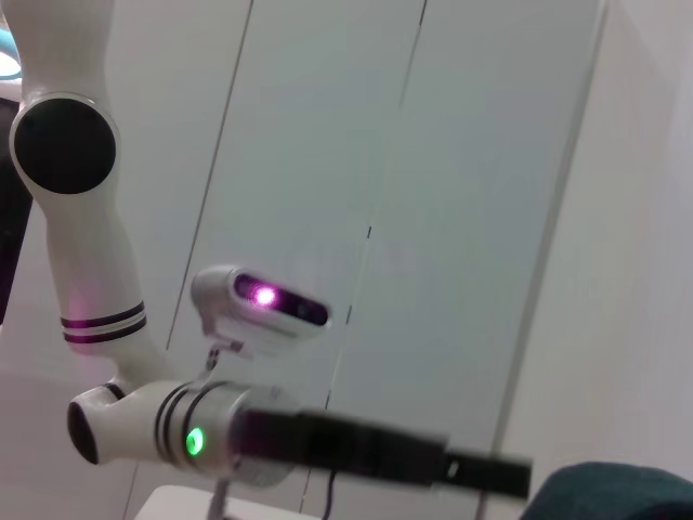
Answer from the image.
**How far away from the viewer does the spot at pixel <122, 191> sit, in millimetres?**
Approximately 1381 millimetres.

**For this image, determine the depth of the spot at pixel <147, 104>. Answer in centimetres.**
The depth is 137.2 centimetres.

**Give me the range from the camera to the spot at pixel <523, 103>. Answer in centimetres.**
It's roughly 137.4 centimetres from the lens.

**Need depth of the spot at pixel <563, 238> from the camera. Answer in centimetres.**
Roughly 129.5 centimetres.

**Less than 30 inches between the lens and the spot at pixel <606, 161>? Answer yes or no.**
No.

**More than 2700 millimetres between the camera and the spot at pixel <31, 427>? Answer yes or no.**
No.

